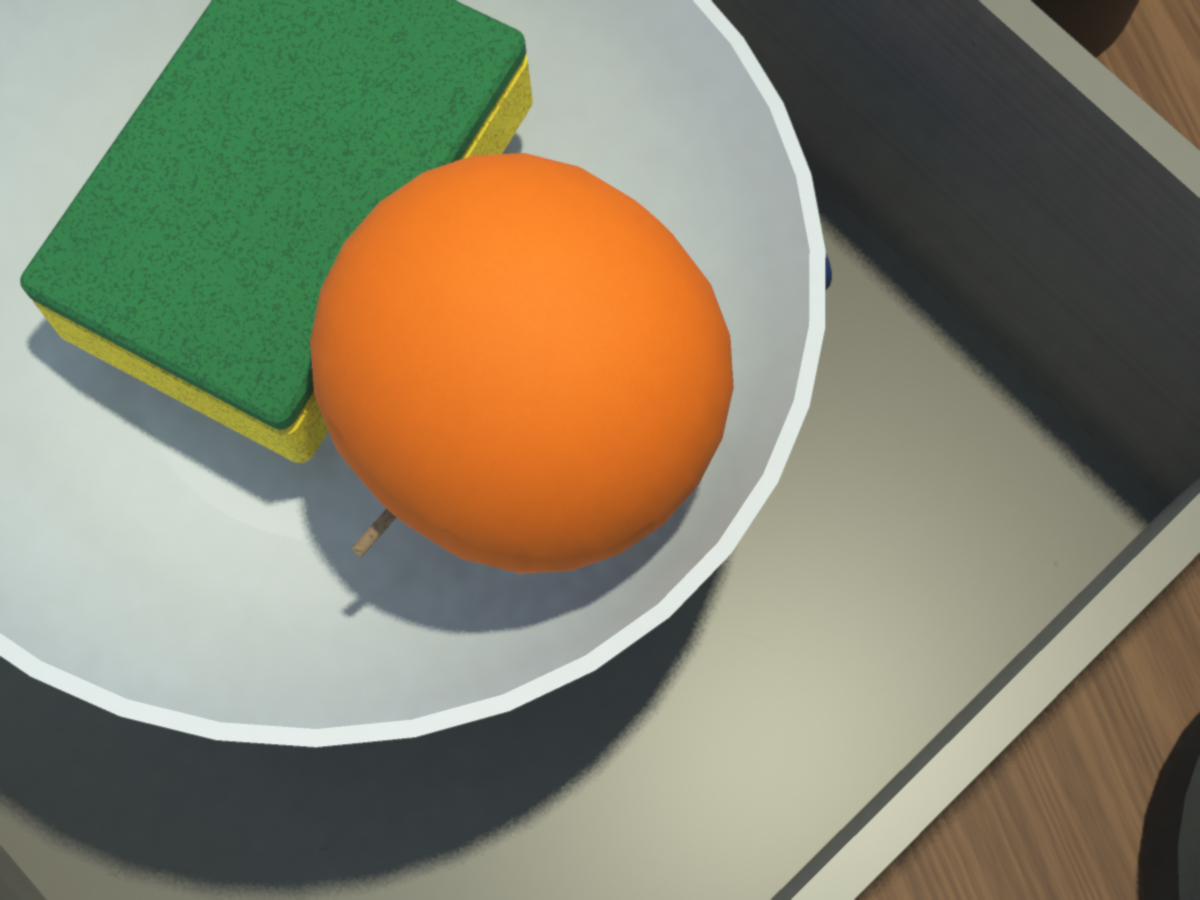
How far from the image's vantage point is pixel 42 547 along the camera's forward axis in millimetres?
363

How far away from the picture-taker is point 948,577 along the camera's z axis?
444 millimetres

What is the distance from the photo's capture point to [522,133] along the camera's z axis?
41.5cm

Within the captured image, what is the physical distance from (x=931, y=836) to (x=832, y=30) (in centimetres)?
17.9

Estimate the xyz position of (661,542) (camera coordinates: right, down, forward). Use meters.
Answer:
(0.012, 0.017, 0.362)

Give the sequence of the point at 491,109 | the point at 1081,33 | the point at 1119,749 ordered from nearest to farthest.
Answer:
1. the point at 491,109
2. the point at 1119,749
3. the point at 1081,33

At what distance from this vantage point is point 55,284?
0.359 metres

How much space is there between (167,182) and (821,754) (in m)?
0.190

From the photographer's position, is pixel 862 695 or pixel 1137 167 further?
pixel 862 695

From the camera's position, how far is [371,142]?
0.367m

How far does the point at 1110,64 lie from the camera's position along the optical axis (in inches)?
19.08

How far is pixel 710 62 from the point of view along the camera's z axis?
1.266 ft

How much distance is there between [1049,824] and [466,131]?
0.665ft

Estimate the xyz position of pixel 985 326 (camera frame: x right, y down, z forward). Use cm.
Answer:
(9.2, -2.9, 45.6)

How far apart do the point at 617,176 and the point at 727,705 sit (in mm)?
122

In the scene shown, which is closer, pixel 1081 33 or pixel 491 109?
pixel 491 109

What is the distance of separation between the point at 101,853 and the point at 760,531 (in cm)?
16.5

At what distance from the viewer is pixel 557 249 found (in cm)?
31.0

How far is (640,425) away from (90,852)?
0.189 metres

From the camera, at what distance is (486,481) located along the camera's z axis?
31.2cm

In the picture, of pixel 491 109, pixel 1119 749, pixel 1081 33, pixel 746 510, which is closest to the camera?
pixel 746 510

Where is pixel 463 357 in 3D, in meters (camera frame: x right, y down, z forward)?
(-0.022, -0.015, 0.306)
